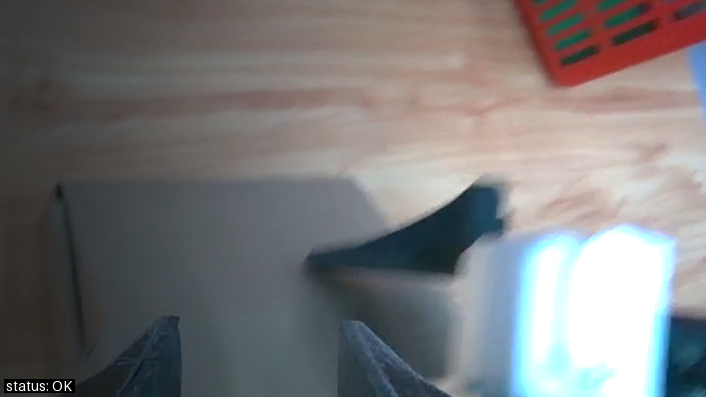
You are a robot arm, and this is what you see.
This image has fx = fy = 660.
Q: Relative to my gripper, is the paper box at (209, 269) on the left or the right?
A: left
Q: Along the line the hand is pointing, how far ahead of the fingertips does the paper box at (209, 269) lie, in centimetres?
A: 10.0cm
